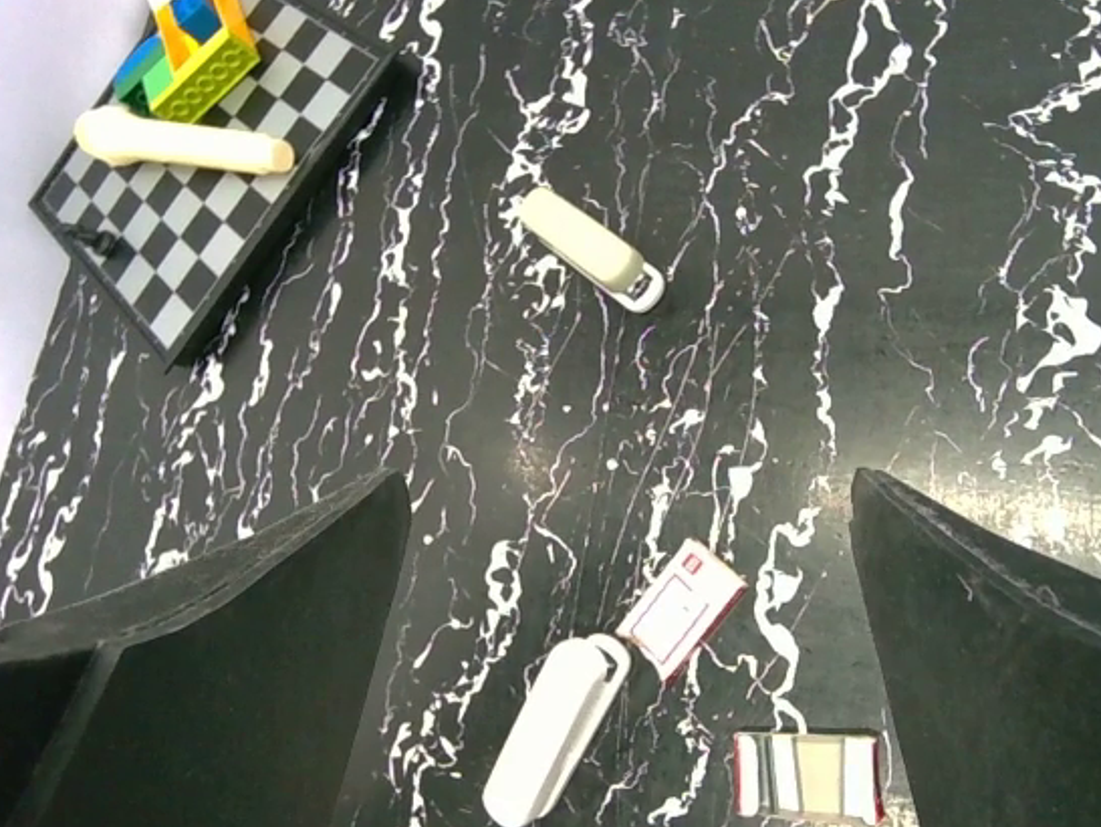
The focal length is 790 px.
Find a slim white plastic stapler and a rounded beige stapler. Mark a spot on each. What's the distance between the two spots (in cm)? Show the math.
Slim white plastic stapler: at (559, 727), depth ~ 40.2 cm
Rounded beige stapler: at (587, 249), depth ~ 46.4 cm
Difference across the image ~ 25.4 cm
Depth difference = 46.4 - 40.2 = 6.2 cm
Total distance = sqrt(difference across the image**2 + depth difference**2) = sqrt(25.4**2 + 6.2**2) = 26.1 cm
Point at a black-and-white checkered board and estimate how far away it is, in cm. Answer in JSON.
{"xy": [321, 85], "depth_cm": 64.0}
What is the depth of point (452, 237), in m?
0.573
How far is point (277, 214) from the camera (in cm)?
62.1
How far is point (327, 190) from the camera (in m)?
0.636
